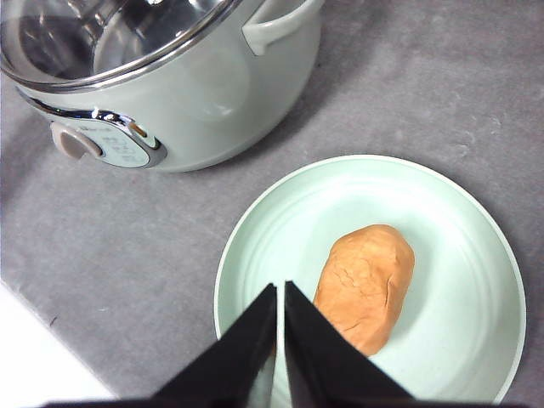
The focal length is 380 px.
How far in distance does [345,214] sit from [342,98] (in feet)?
0.365

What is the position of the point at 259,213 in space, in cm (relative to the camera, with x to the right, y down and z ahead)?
(-1.6, 0.8, 30.1)

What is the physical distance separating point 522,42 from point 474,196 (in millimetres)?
142

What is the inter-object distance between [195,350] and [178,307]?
38 millimetres

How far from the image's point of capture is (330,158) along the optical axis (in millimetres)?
294

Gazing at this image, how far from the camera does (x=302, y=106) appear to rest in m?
0.351

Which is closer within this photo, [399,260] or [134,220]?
[399,260]

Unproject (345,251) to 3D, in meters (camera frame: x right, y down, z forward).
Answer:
(0.040, 0.029, 0.231)

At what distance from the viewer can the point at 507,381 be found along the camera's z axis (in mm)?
217

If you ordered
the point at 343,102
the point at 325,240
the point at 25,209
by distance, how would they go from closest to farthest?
1. the point at 325,240
2. the point at 343,102
3. the point at 25,209

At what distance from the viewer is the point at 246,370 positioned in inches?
2.97

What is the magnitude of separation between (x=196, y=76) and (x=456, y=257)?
8.26 inches

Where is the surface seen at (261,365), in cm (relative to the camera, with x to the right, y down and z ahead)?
(-0.4, 3.5, 8.2)

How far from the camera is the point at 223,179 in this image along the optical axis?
0.346 meters

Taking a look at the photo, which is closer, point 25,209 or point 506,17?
point 506,17

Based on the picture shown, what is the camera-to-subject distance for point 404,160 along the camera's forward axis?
0.277 m

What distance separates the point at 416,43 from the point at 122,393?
14.93 inches

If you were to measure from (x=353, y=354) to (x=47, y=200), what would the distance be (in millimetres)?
404

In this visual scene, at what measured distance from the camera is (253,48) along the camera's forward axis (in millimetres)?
248

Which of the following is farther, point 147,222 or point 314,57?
point 147,222

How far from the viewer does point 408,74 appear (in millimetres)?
332

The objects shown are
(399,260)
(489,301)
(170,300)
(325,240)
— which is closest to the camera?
(399,260)

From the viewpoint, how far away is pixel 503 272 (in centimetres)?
24.1
